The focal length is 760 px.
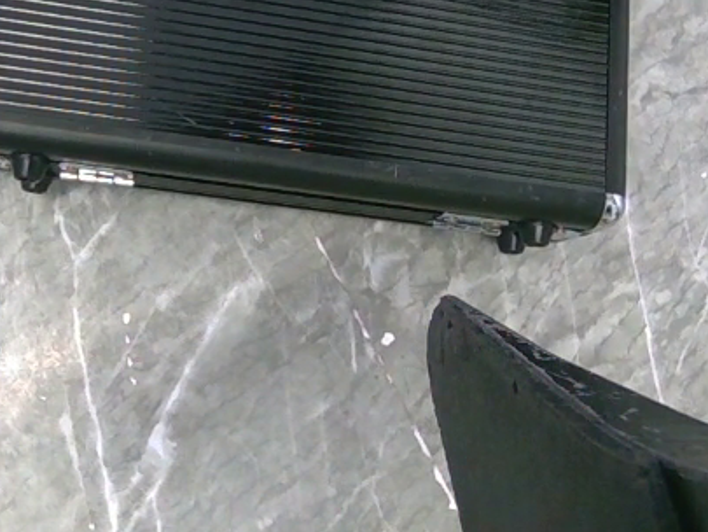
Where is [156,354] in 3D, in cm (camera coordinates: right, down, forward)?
(-9.4, 4.2, 35.2)

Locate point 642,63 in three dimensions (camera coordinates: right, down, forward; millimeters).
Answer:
(158, -113, 439)

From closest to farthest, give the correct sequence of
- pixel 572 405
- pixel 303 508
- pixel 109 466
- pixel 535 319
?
pixel 572 405, pixel 109 466, pixel 303 508, pixel 535 319

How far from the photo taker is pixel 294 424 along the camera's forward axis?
366 millimetres

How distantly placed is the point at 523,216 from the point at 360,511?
0.518 feet

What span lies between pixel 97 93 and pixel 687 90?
327 mm

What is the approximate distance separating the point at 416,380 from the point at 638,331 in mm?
123

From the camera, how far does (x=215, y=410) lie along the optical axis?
0.357 meters

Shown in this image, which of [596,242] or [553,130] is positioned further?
[596,242]

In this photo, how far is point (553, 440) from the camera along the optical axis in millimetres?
95

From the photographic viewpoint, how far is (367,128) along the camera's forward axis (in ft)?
1.061

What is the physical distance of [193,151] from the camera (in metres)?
0.303

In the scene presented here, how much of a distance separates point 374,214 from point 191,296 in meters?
0.096

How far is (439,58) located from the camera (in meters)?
0.336

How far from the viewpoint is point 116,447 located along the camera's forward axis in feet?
1.125

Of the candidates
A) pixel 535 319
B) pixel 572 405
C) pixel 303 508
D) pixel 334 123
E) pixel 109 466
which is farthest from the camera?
pixel 535 319

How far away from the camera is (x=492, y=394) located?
11.7cm

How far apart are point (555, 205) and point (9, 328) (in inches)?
9.95

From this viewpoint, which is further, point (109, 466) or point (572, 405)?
point (109, 466)

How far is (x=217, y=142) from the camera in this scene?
0.305 m

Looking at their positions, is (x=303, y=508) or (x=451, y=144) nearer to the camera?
(x=451, y=144)

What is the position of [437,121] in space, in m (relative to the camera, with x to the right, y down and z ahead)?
(0.035, -0.063, 0.332)

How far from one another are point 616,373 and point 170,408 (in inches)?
8.97
